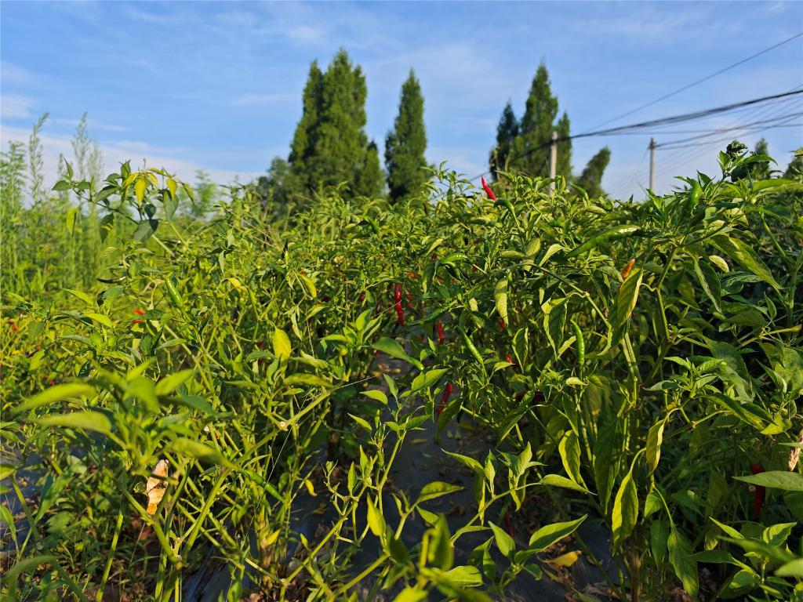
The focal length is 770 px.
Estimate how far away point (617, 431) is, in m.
1.067
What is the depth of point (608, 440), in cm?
106.5
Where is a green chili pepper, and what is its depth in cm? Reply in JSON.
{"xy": [605, 238], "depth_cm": 103.7}
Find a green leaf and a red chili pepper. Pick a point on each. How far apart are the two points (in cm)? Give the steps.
Green leaf: at (605, 459), depth ~ 106.5 cm
Red chili pepper: at (758, 492), depth ~ 109.7 cm
Offset across the image ~ 23.0 cm
Depth offset = 109.7 - 106.5 = 3.2 cm
Distance = sqrt(offset across the image**2 + depth offset**2) = sqrt(23.0**2 + 3.2**2) = 23.2 cm
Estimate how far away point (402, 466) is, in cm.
136.6
